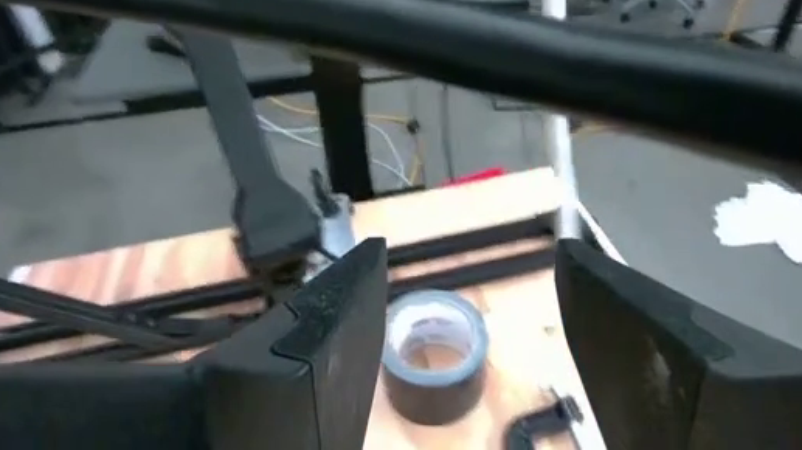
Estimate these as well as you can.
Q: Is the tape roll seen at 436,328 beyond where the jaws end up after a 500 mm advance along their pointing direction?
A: No
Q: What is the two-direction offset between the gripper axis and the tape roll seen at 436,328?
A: 1 mm left, 279 mm down
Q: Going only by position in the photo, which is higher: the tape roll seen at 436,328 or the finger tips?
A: The finger tips
